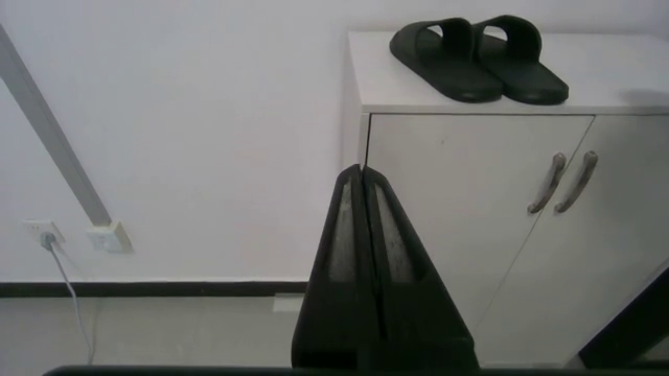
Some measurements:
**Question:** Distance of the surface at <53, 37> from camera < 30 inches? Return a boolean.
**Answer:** True

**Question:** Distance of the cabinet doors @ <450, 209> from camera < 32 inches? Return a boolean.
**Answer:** True

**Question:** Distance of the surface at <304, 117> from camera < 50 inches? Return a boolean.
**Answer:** True

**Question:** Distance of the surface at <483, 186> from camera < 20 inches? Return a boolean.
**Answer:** True

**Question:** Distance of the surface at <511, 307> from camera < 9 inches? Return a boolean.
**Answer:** False

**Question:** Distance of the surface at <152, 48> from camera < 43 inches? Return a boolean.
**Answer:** True

